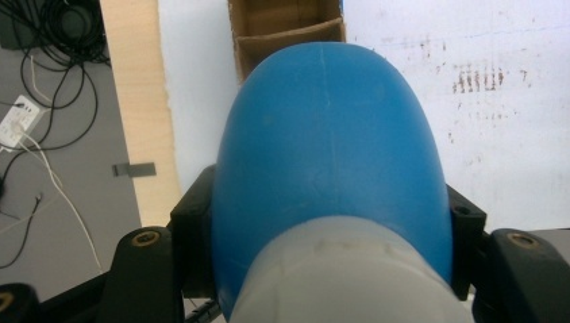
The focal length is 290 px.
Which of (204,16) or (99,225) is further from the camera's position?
(99,225)

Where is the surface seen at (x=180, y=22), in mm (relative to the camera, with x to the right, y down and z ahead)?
(-153, -204, 429)

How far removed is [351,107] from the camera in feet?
0.249

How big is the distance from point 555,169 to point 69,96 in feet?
4.757

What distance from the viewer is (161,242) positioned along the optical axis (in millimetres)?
70

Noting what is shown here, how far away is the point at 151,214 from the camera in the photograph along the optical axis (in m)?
0.494

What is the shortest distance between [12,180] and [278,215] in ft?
5.161

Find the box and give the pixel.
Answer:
(285, 26)

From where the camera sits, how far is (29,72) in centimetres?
111.8

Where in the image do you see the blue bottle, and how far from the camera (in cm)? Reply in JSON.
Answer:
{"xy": [330, 147], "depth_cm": 7.2}

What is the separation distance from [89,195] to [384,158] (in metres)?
1.392

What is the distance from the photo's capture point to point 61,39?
108.3 cm

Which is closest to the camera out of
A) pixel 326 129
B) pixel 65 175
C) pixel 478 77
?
pixel 326 129

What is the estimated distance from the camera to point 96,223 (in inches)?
47.45

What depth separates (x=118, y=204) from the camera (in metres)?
1.190

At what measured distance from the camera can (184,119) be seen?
45.2 centimetres

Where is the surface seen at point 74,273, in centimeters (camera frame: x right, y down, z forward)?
(-89.9, 48.0, 124.2)

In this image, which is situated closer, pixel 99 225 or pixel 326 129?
pixel 326 129

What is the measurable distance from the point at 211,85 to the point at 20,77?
1150 millimetres
